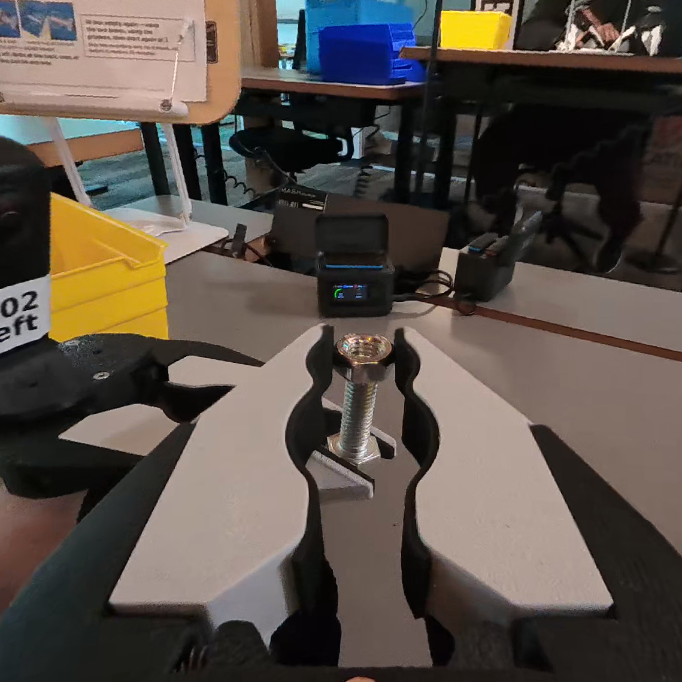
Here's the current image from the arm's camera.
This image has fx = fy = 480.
I want to know how far pixel (x=287, y=376) is from the camera. A rough figure will do. Write numbers in words.
Answer:
Eleven centimetres
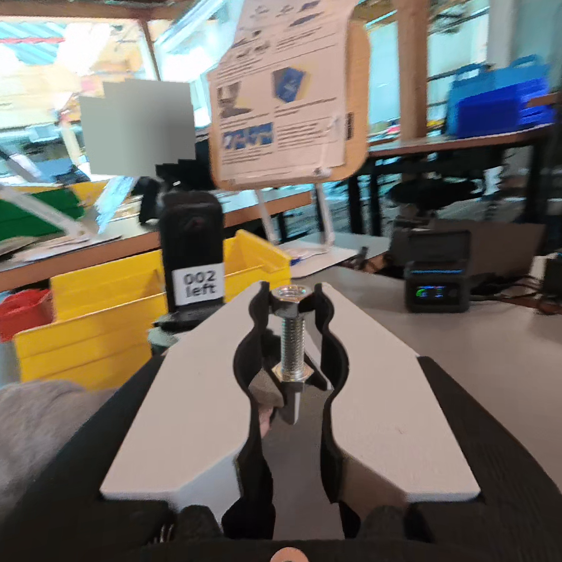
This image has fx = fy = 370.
I want to know how far pixel (x=371, y=106) is from the camera. A rough figure will do. Write numbers in words.
Answer:
Four hundred sixty-three centimetres
